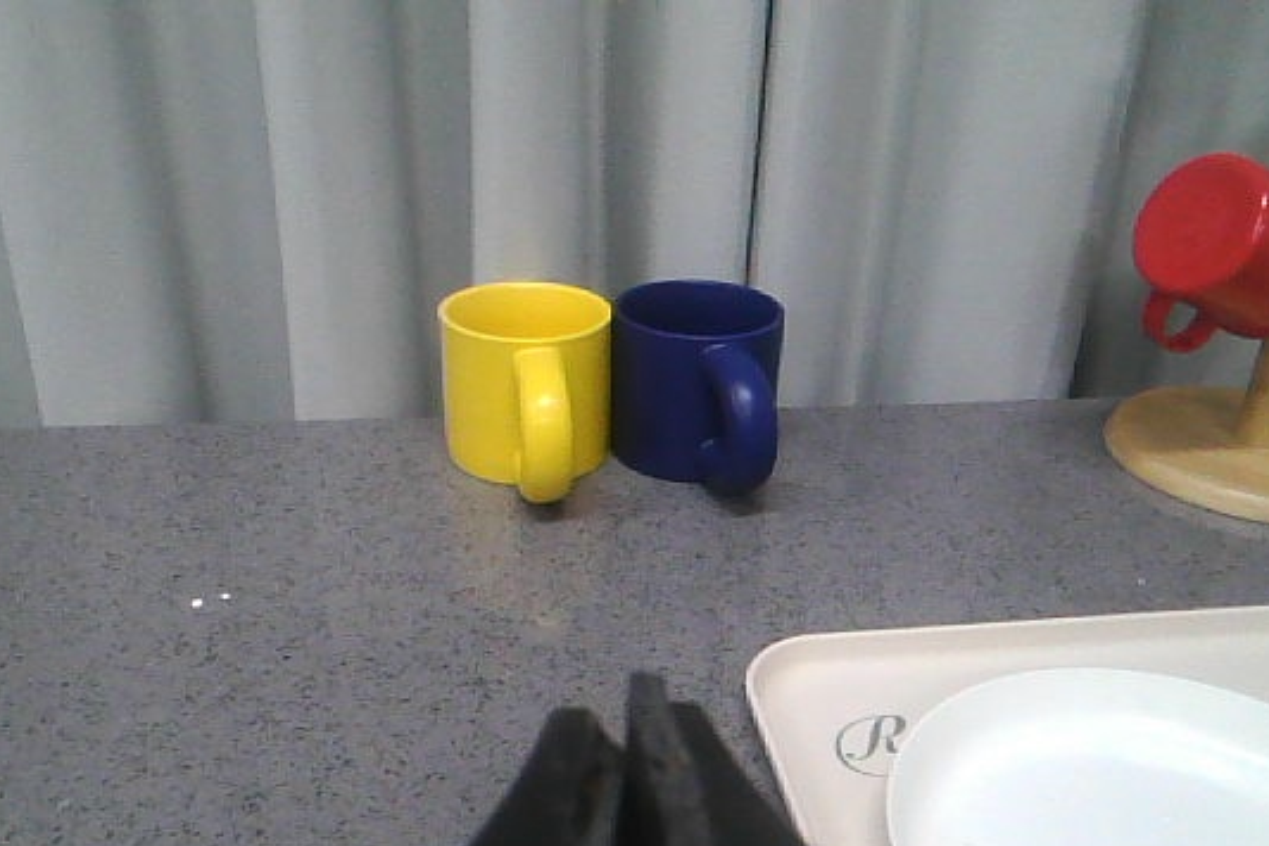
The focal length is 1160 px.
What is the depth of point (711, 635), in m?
0.488
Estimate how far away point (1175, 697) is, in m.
0.427
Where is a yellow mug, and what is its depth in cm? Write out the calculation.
Pixel: (526, 343)
Edge pixels: (445, 392), (607, 392)
Apparent size = 607 − 445 = 162 px
Actual size ≈ 8.3 cm
Depth = focal length × actual size ÷ apparent size = 1160 × 8.3 ÷ 162 = 59.4 cm
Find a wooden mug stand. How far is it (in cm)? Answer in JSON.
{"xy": [1253, 452], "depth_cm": 61.8}
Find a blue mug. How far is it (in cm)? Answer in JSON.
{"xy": [695, 343], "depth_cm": 56.6}
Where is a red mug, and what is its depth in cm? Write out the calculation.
Pixel: (1244, 243)
Edge pixels: (1234, 156), (1258, 337)
Apparent size = √((1258 − 1234)² + (337 − 156)²) = 183 px
Actual size ≈ 8.4 cm
Depth = focal length × actual size ÷ apparent size = 1160 × 8.4 ÷ 183 = 53.2 cm
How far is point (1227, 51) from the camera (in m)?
0.626
